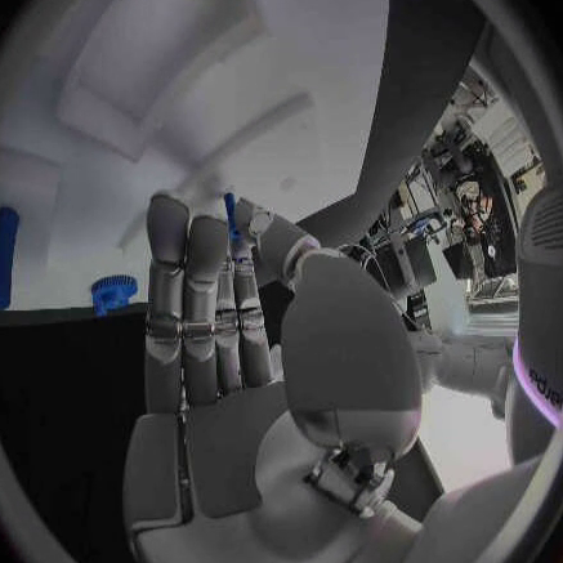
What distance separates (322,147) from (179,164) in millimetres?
105

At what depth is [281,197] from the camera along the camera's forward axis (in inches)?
6.56

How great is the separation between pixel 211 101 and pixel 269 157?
5.5 centimetres

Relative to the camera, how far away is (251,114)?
0.077m

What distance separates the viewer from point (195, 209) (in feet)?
0.407

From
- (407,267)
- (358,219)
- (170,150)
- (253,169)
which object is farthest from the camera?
(407,267)

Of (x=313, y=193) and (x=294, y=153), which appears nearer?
(x=294, y=153)

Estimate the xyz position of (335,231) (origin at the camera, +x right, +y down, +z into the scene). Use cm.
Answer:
(12.4, -9.2, 37.8)

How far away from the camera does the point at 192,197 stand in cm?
11.1

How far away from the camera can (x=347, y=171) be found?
0.545 feet

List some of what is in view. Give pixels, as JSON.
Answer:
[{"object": "thin blue pin", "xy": [231, 215]}]

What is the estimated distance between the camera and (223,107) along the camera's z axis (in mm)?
67

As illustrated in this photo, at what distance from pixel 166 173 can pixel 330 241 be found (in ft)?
1.377

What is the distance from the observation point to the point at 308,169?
0.141 meters

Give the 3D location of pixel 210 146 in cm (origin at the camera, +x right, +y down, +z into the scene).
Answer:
(-4.1, -6.4, 8.5)

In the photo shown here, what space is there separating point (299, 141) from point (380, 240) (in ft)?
4.199

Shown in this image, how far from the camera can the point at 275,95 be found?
7.2 centimetres

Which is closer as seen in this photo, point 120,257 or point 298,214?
point 120,257
